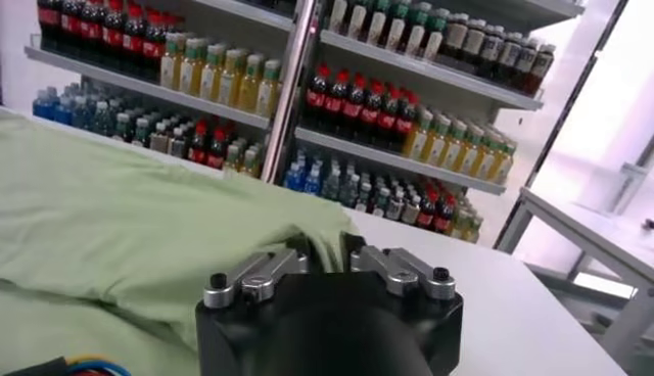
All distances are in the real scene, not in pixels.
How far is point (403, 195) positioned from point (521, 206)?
0.435m

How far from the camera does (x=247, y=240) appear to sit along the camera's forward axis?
1.156 feet

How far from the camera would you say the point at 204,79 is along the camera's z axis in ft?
4.116

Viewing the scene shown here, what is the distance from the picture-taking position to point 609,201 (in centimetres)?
115.0

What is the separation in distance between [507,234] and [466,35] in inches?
29.76

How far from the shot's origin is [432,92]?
62.09 inches

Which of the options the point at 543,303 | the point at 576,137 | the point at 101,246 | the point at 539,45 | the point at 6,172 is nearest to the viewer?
the point at 101,246

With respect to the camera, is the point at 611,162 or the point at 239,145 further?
the point at 611,162

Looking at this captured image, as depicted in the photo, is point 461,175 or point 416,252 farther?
point 461,175

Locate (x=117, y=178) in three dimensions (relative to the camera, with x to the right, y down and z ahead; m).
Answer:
(-0.252, -0.016, 0.397)

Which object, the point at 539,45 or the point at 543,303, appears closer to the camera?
the point at 543,303

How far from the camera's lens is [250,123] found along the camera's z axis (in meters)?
1.279

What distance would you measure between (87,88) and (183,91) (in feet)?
1.878

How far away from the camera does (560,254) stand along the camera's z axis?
2.226 meters

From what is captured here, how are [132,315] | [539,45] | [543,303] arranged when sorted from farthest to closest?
1. [539,45]
2. [543,303]
3. [132,315]

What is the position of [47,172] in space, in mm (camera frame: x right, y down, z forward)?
(-311, -22, 369)

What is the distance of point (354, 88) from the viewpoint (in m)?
1.290

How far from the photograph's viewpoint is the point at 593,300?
2276mm

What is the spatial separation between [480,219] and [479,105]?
1.866 ft

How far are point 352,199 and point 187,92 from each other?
759mm

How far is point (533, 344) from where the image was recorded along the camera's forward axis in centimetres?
35.3

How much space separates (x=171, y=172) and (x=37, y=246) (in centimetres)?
18.8

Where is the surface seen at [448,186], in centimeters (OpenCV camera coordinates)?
(55.0, -2.7, 158.8)
